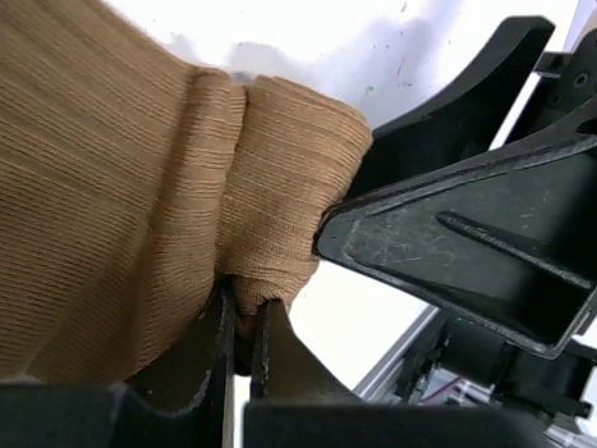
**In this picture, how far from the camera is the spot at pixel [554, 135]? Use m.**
0.141

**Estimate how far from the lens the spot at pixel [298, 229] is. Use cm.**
13.6

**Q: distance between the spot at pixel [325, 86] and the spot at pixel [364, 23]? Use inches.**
1.3

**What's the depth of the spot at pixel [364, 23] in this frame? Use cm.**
19.6

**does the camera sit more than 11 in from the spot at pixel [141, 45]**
no

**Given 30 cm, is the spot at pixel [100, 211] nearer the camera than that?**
yes

